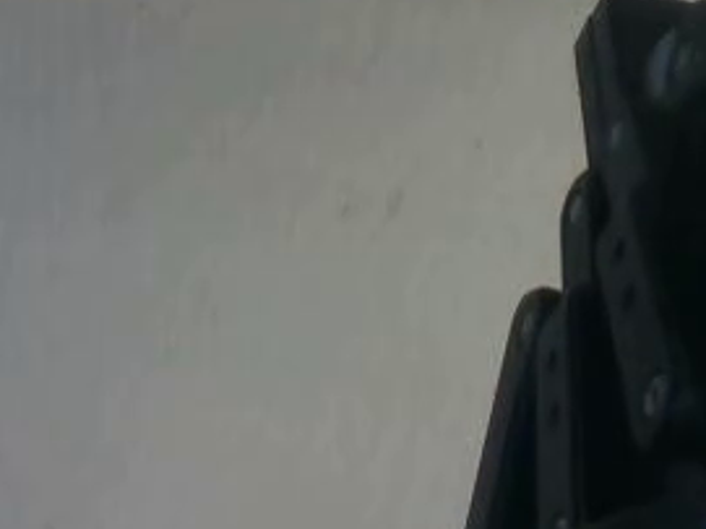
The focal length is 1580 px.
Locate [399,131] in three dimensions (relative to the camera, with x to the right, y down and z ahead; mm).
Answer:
(17, -48, 571)

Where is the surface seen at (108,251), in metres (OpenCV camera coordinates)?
(-0.087, -0.005, 0.568)

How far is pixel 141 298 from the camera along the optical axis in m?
0.575

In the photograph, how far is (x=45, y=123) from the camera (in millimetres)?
553

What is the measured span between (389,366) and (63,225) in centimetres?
13.0

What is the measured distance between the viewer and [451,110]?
57.1 centimetres

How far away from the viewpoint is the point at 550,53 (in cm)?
57.0

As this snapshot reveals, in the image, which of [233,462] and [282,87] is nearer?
[282,87]

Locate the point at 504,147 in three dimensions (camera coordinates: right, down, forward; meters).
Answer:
(0.055, -0.043, 0.578)

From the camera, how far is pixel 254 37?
55.4 cm

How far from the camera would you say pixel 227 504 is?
23.71 inches

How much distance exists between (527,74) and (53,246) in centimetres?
18.0

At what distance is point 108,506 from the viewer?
1.955ft

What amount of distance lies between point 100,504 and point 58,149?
135 mm

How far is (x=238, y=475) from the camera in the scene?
1.967 ft

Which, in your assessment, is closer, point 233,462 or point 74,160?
point 74,160

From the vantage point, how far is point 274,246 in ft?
1.891

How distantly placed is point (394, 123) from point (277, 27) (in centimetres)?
5.4

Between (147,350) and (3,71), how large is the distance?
111 millimetres

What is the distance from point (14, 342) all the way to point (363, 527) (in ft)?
0.493
